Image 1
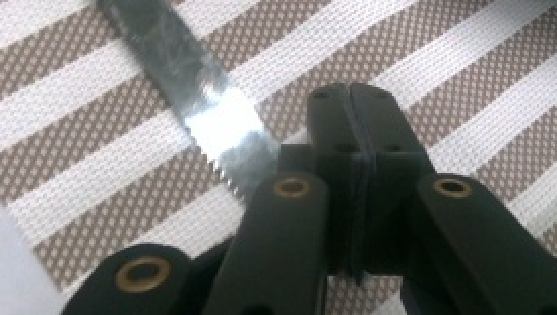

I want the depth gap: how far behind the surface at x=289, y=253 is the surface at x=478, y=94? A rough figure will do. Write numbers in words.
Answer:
five centimetres
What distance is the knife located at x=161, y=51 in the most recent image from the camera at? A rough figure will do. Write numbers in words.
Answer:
eleven centimetres
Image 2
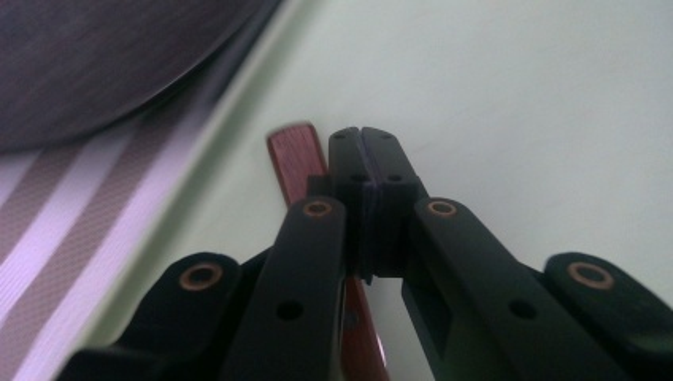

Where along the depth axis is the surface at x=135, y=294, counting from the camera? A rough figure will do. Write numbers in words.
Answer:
eleven centimetres
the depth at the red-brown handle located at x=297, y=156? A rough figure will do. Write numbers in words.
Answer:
ten centimetres
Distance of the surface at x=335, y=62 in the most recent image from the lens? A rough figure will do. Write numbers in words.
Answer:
twelve centimetres
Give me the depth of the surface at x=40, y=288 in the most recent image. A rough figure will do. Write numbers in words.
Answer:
eleven centimetres
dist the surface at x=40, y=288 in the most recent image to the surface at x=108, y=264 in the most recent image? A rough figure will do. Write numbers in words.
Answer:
two centimetres
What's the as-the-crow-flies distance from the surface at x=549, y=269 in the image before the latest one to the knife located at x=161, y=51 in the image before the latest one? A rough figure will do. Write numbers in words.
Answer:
nine centimetres
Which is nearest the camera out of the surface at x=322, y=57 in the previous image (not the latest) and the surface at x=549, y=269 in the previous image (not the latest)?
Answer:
the surface at x=549, y=269 in the previous image (not the latest)
